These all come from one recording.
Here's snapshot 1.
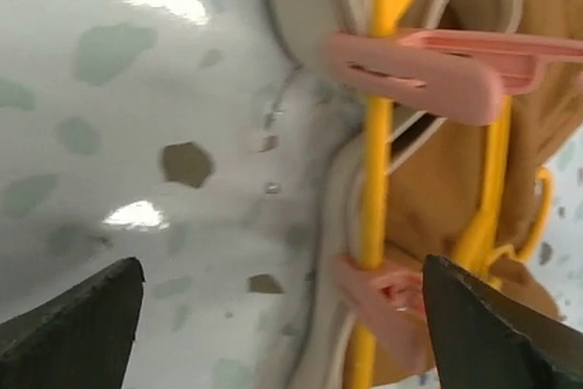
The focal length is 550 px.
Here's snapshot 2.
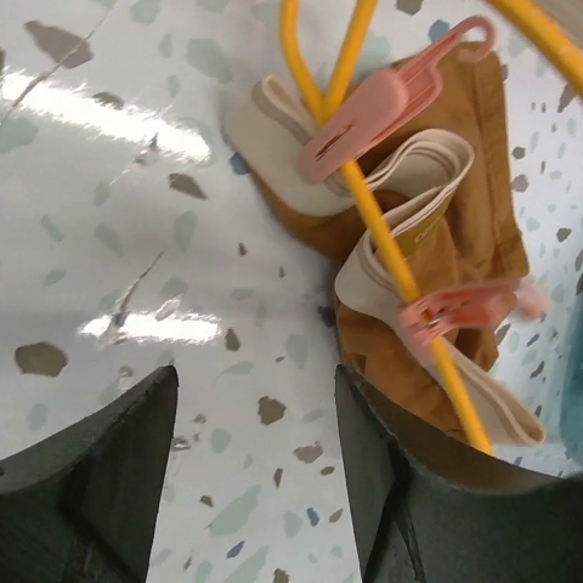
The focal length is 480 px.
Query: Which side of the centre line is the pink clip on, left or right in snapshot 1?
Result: right
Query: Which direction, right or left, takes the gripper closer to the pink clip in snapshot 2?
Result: right
